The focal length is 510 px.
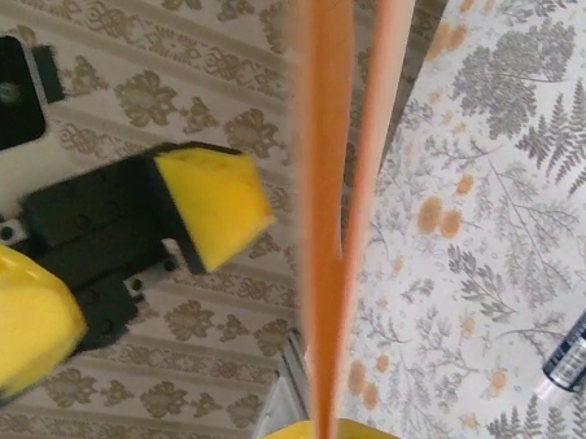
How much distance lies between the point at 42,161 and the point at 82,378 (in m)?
0.599

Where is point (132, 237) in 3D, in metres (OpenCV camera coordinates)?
(-0.073, 0.009, 0.236)

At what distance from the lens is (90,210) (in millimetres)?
222

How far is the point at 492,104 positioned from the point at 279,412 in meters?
0.524

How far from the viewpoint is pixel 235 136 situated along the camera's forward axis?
66.8 centimetres

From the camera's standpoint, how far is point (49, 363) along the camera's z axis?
5.93 inches

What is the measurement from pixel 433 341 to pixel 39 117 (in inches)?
14.60

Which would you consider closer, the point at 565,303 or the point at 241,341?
the point at 565,303

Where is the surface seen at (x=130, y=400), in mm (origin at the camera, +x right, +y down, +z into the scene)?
(-244, 272, 753)

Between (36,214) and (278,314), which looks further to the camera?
(278,314)

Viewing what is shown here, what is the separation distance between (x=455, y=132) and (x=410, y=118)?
0.104m

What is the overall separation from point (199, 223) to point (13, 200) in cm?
7.6

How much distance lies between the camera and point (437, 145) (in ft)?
1.765

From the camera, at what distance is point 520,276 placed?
0.380m

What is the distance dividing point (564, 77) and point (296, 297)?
484mm

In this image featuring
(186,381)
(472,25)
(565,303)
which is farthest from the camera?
(186,381)

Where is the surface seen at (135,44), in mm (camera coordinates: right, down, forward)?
(-182, -202, 608)

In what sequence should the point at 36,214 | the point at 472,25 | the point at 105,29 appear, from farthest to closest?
the point at 105,29 > the point at 472,25 > the point at 36,214

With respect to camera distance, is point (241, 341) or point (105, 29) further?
point (241, 341)

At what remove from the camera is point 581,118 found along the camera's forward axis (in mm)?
366

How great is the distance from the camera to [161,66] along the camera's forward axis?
0.622 metres

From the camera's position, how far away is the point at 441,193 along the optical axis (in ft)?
1.661

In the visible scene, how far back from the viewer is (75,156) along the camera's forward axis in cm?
63.0
